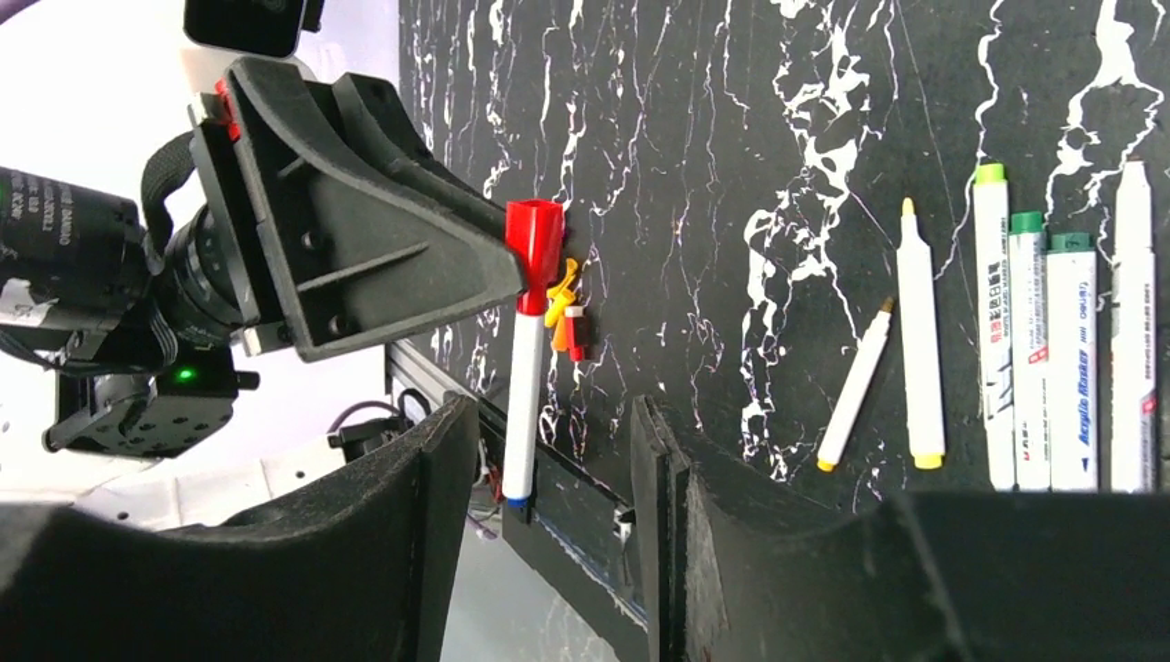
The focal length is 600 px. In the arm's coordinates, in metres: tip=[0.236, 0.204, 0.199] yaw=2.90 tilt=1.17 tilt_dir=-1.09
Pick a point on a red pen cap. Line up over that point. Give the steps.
Red pen cap: pixel (534, 231)
Spot straight below the gripper: (913, 352)
Offset right in the picture ≈ -0.024 m
Offset up in the picture ≈ 0.044 m
Picture right, in the arm's axes = (cos(yaw), sin(yaw)) = (cos(2.90), sin(2.90)) = (-0.971, 0.239)
Picture up, in the arm's axes = (-sin(yaw), cos(yaw)) = (-0.239, -0.971)
Move = offset right × picture right + offset up × picture up = -0.024 × (-0.971, 0.239) + 0.044 × (-0.239, -0.971) = (0.013, -0.048) m
Target = tip + move = (0.236, 0.204) + (0.013, -0.048) = (0.249, 0.156) m
Length of the move = √(0.013² + (-0.048)²) = 0.050 m
Lined up before the move (within 0.02 m)? 0.050 ≥ 0.02, so no
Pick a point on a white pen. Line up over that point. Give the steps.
White pen: pixel (871, 345)
Spot straight below the gripper: (913, 352)
Offset right in the picture ≈ -0.020 m
Offset up in the picture ≈ 0.000 m
Picture right, in the arm's axes = (cos(yaw), sin(yaw)) = (cos(2.90), sin(2.90)) = (-0.971, 0.239)
Picture up, in the arm's axes = (-sin(yaw), cos(yaw)) = (-0.239, -0.971)
Move = offset right × picture right + offset up × picture up = -0.020 × (-0.971, 0.239) + 0.000 × (-0.239, -0.971) = (0.019, -0.005) m
Target = tip + move = (0.236, 0.204) + (0.019, -0.005) = (0.255, 0.199) m
Length of the move = √(0.019² + (-0.005)²) = 0.01965 m
Lined up before the move (within 0.02 m)? 0.01965 < 0.02, so yes
